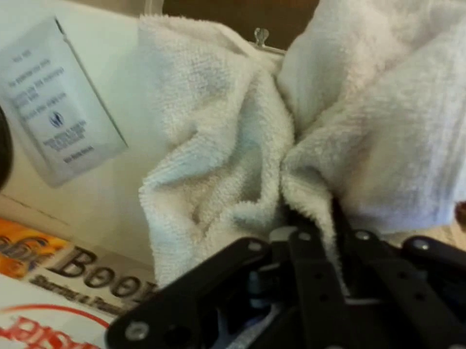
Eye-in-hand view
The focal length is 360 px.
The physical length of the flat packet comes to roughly 80 mm.
